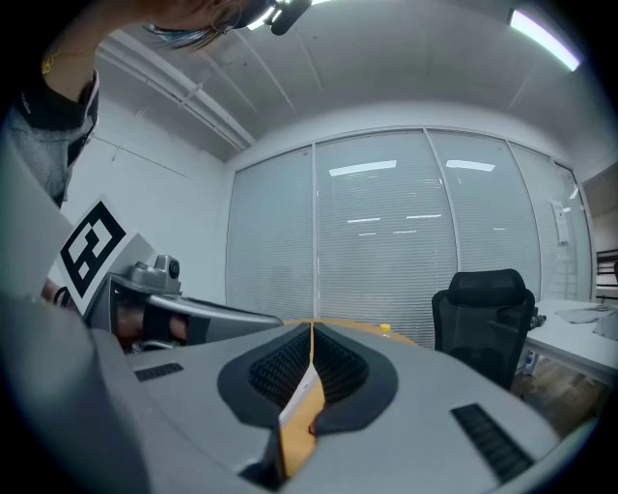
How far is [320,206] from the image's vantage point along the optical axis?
3.945 ft

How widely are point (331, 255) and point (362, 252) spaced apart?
0.24 metres

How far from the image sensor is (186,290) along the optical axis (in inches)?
46.69

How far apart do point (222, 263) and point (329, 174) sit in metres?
1.47

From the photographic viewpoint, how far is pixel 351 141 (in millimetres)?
1171

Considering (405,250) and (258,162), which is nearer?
(405,250)

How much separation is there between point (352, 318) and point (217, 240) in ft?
5.45

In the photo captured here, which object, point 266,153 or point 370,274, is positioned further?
point 266,153

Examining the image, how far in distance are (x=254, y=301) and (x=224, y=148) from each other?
85.26 inches

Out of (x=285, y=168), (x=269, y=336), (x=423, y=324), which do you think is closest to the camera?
(x=269, y=336)

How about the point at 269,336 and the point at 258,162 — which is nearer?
the point at 269,336

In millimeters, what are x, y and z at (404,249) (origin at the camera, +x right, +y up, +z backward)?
(668, -1, -952)

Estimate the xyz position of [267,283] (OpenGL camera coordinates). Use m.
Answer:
(-0.402, -0.314, -1.300)

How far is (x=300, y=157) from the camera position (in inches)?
52.23

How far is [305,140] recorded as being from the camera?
1.32 meters

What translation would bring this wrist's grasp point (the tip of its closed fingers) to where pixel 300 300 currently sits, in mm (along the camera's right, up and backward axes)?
(-82, -374, -1068)

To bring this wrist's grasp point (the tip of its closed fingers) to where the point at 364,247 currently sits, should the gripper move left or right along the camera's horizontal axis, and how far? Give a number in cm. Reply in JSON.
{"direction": "right", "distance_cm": 40.3}

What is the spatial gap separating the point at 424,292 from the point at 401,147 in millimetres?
1222

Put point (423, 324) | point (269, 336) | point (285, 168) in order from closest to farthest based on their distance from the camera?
point (269, 336), point (423, 324), point (285, 168)

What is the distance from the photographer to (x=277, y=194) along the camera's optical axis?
1368 millimetres

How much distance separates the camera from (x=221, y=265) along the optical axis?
4.935 feet

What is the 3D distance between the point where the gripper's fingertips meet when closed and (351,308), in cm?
105.3

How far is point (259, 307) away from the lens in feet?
4.28

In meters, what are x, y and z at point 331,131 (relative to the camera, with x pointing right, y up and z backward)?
(0.204, 1.191, -1.236)

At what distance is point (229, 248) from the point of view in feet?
4.99

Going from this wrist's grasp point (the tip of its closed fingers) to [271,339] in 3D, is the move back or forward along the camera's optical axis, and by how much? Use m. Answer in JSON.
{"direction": "back", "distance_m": 0.030}

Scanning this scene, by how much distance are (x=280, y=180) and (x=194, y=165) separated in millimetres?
1102
